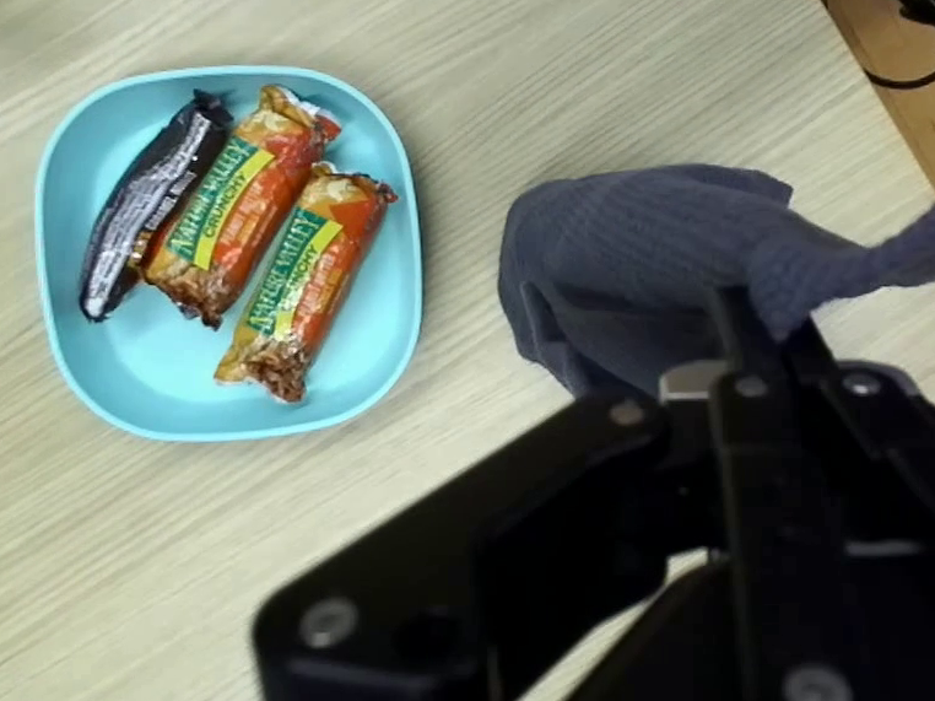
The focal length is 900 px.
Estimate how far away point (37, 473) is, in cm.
47.8
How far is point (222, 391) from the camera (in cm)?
47.7
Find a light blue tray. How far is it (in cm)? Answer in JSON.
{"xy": [135, 361], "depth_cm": 47.3}
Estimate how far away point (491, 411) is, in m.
0.496
